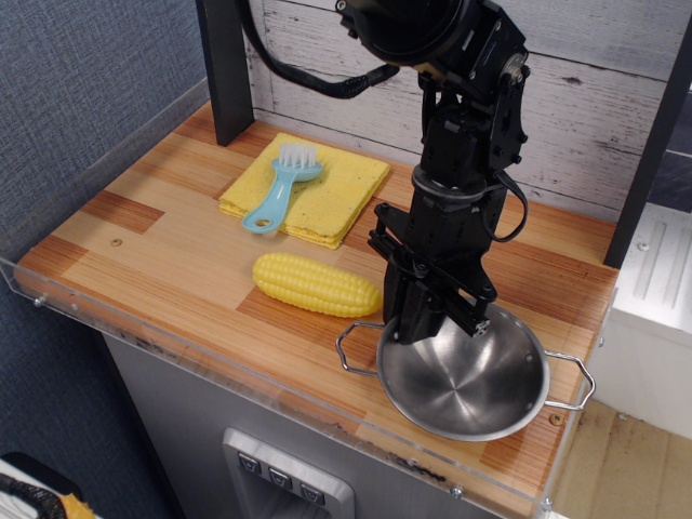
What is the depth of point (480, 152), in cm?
33.5
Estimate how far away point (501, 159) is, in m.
0.339
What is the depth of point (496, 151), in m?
0.330
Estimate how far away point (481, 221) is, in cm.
36.7
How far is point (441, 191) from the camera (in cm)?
33.9
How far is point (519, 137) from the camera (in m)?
0.344
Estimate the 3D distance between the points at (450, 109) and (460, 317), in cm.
11.2
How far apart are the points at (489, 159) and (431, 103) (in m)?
0.043
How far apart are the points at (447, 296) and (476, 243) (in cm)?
3.5
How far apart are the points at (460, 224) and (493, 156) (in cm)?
4.5
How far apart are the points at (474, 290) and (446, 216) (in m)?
0.042
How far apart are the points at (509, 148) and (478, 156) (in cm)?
1.9
